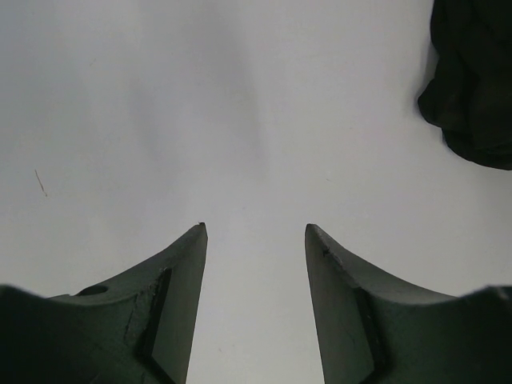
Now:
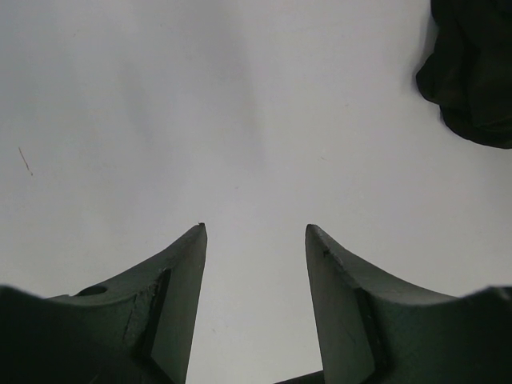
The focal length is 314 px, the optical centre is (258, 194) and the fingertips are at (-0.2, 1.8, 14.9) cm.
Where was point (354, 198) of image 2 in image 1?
[357, 215]
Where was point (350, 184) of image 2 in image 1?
[354, 201]
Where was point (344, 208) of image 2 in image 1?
[347, 224]
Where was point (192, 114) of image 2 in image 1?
[199, 130]
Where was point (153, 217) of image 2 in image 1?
[159, 229]
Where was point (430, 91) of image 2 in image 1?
[431, 114]
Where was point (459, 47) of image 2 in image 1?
[459, 74]
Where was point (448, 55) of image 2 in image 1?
[448, 81]
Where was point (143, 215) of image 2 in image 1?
[149, 227]
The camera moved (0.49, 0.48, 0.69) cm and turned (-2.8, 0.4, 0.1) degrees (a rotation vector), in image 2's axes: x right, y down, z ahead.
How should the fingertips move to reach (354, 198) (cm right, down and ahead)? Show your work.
In image 1: (357, 215)
Lens distortion: small
With the camera's turn undone = (357, 215) rotated by (2.8, -0.4, -0.1) degrees = (354, 199)
Shift in y = 199 - 198 = 1 px, too small to triangulate
Estimated depth ≈ 32.0 cm
Right of the camera = (x - centre x) * depth / focal length = (354 - 258) * 32.0 / 314 = 9.8 cm
Down from the camera = (y - centre y) * depth / focal length = (198 - 194) * 32.0 / 314 = 0.4 cm
From the fingertips = (right, down, depth) - fingertips = (9.8, 0.4, 32.0) - (-0.2, 1.8, 14.9) = (10.0, -1.4, 17.1) cm
Would the fingertips close on that exact spot? no
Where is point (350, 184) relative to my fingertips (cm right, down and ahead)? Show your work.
In image 1: (354, 201)
Lens distortion: small
With the camera's turn undone = (354, 201) rotated by (2.8, -0.4, -0.1) degrees = (352, 185)
Shift in x = 352 - 350 = 2 px, too small to triangulate
Estimated depth ≈ 31.5 cm
Right of the camera = (x - centre x) * depth / focal length = (350 - 258) * 31.5 / 314 = 9.2 cm
Down from the camera = (y - centre y) * depth / focal length = (184 - 194) * 31.5 / 314 = -1.0 cm
From the fingertips = (right, down, depth) - fingertips = (9.2, -1.0, 31.5) - (-0.2, 1.8, 14.9) = (9.4, -2.8, 16.6) cm
Would the fingertips close on that exact spot? no
